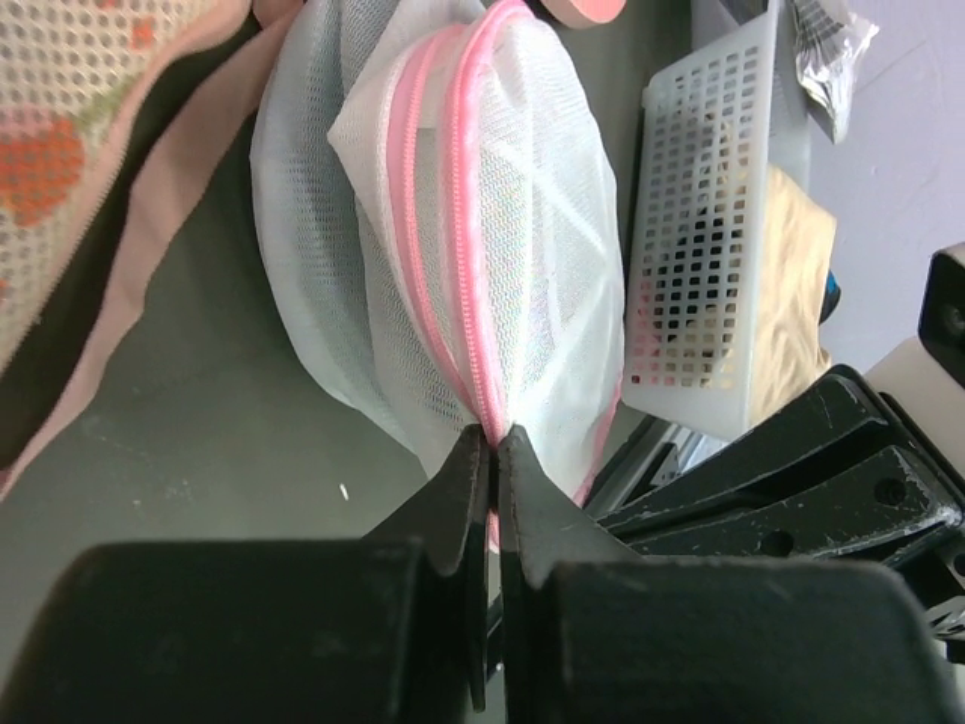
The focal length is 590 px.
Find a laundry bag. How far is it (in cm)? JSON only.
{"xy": [480, 192], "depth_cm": 12.9}
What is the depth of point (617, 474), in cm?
49.6
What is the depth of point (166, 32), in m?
0.122
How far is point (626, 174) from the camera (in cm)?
46.9
